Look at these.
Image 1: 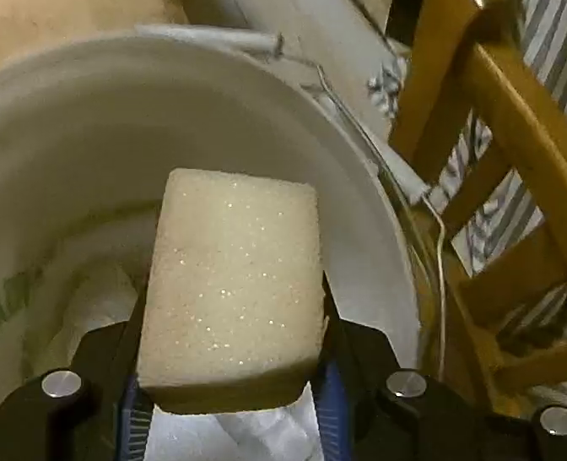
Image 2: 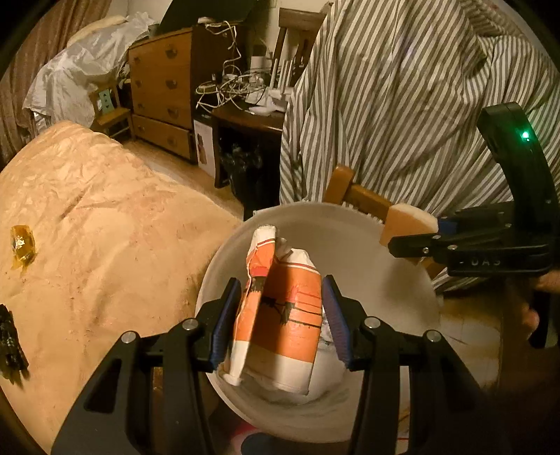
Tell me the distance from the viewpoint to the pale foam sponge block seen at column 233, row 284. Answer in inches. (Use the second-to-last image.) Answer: 3.8in.
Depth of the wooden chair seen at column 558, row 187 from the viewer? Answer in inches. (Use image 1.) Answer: 7.9in.
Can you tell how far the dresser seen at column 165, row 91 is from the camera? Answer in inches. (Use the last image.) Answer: 35.7in.
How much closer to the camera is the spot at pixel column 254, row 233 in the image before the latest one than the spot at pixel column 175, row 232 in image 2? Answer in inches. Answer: 5.0in.
